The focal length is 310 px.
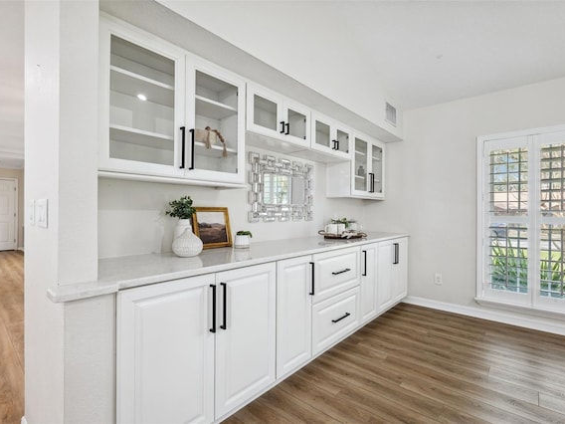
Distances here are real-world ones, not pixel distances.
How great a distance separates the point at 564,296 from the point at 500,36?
2.45 m

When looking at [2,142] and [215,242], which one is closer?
[215,242]

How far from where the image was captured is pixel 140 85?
1.60 meters

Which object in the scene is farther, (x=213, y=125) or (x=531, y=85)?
(x=531, y=85)

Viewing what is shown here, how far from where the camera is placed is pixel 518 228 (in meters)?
3.03

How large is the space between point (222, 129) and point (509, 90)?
121 inches

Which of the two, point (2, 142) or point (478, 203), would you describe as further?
point (2, 142)

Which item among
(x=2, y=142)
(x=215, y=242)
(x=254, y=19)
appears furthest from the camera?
(x=2, y=142)

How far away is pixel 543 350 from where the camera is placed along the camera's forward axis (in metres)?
2.53

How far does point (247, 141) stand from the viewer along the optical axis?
96.3 inches

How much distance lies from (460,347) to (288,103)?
251cm

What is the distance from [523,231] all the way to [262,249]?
2689mm

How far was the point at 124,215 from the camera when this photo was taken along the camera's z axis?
6.06ft

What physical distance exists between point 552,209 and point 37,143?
3966mm

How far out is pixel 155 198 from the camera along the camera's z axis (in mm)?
1989

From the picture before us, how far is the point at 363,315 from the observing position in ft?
9.46

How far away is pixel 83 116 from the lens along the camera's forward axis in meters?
1.20

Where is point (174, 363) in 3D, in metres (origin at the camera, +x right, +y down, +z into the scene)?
(-0.49, 0.69, 1.40)

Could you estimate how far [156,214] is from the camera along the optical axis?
199cm

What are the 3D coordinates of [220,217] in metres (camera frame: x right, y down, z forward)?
(-0.47, 0.04, 2.34)

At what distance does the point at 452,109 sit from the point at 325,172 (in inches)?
64.9

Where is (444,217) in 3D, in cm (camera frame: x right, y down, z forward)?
(191, 6, 354)

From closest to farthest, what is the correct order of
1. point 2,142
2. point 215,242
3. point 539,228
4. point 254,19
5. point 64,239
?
point 64,239, point 254,19, point 215,242, point 539,228, point 2,142
